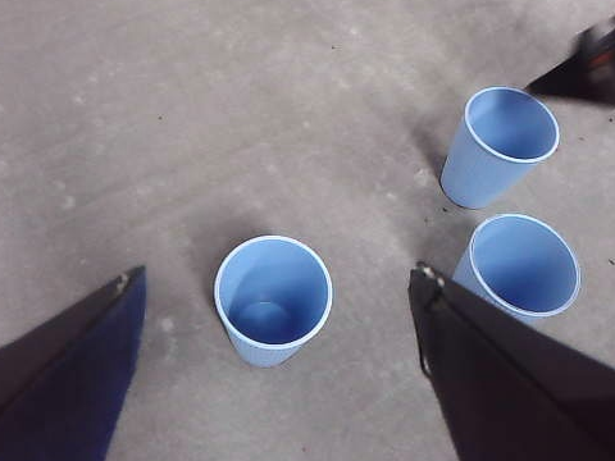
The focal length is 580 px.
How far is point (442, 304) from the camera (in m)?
0.111
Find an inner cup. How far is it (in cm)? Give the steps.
Pixel: (505, 119)
Endpoints: (472, 98), (553, 149)
Apparent size = sqrt((553 - 472)**2 + (149 - 98)**2) = 96 px
Real size ~ 8.2 cm
Depth = focal length * real size / apparent size = 580 * 8.2 / 96 = 49.5 cm
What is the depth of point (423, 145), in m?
0.630
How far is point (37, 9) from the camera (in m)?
0.687
